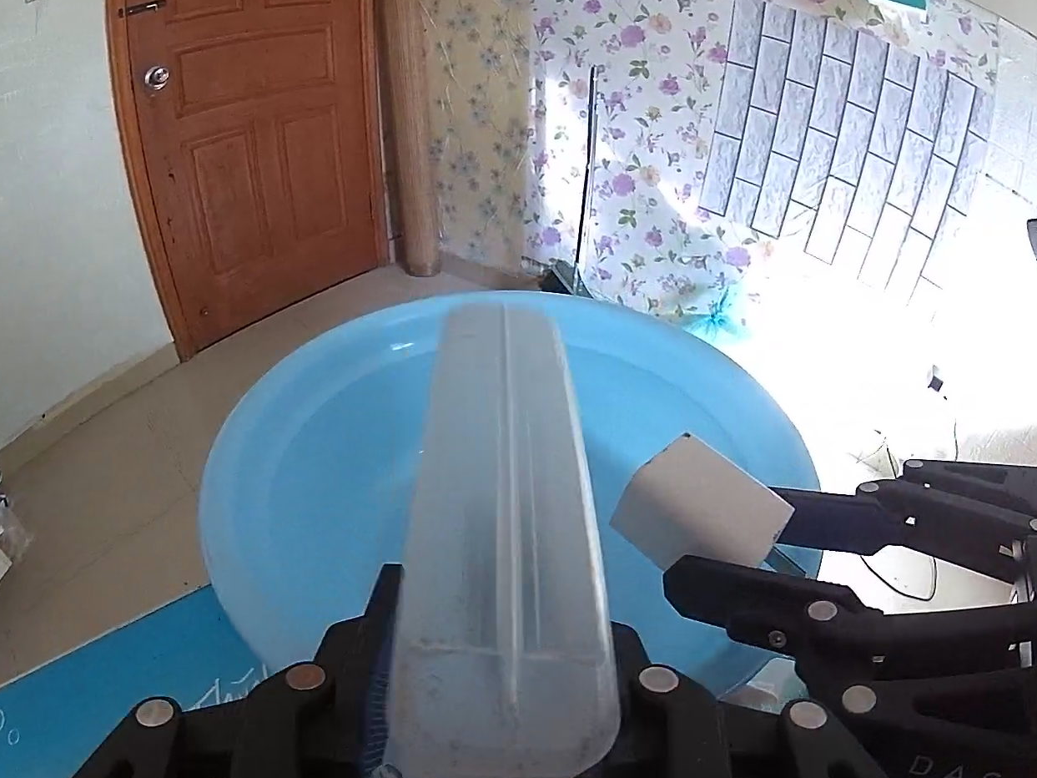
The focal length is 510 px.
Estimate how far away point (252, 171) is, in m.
1.281
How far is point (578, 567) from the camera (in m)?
0.090
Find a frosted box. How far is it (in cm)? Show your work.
Location: (505, 541)
Edge pixels: (403, 556), (601, 560)
Span in pixels = √((601 − 403)² + (560 − 556)²) = 198 px
Actual span ≈ 3.6 cm
Distance from the camera = focal length × actual span / span in pixels = 510 × 3.6 / 198 = 9.3 cm
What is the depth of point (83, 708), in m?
0.182
